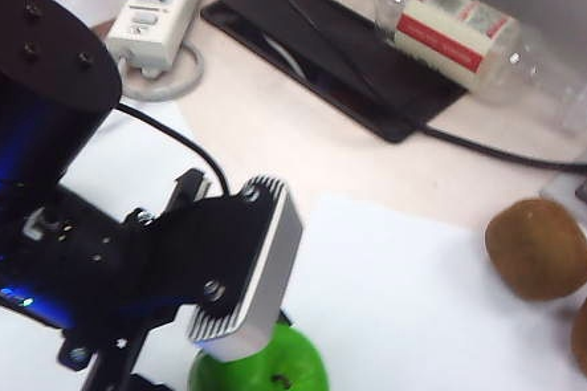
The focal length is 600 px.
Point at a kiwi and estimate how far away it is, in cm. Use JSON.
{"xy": [535, 244], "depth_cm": 39.5}
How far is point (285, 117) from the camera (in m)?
0.538
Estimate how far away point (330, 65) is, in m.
0.555
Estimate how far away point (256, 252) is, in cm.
21.6
